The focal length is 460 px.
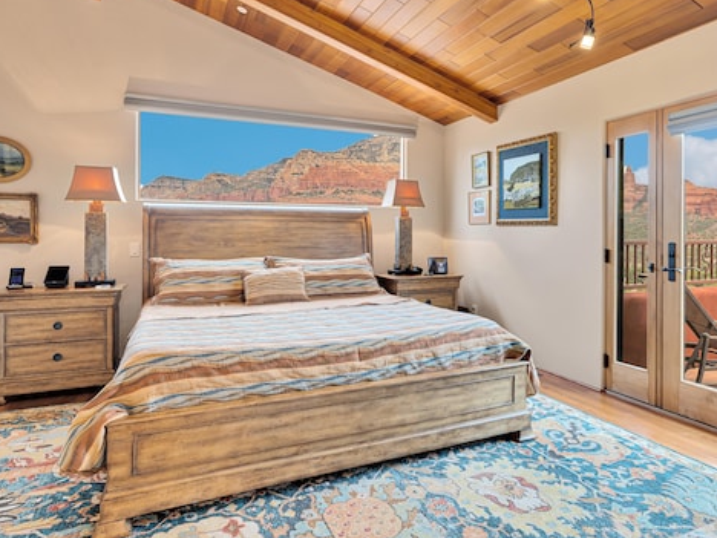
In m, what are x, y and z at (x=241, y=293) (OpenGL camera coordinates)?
(-0.95, -0.20, -3.84)

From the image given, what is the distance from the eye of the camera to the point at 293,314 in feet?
10.4

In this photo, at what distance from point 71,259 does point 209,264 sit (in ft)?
4.02

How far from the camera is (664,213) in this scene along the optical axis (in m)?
3.08

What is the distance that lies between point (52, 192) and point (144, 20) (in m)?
1.73

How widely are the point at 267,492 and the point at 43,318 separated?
7.81 feet

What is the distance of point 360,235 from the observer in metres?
4.92

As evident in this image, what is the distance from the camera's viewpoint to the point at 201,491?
2.12m

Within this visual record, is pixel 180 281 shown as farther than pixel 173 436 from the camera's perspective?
Yes

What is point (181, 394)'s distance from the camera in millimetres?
2100

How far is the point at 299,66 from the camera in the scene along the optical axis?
4.73 metres

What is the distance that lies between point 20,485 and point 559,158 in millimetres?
4235

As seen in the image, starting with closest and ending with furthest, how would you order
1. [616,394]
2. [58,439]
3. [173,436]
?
1. [173,436]
2. [58,439]
3. [616,394]

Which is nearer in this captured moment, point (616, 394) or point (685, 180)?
point (685, 180)

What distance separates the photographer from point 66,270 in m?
3.79

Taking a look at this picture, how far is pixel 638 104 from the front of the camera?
3.17 metres

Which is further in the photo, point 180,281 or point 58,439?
point 180,281

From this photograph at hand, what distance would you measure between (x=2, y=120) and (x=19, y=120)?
0.11m

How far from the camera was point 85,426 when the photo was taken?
76.9 inches

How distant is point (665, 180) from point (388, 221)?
2.78 metres

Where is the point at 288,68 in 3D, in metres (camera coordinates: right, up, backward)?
(-0.70, 2.06, -4.69)

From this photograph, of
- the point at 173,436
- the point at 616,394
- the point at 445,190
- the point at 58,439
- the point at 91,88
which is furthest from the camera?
the point at 445,190

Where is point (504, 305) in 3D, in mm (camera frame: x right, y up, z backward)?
(1477, -365, -4540)
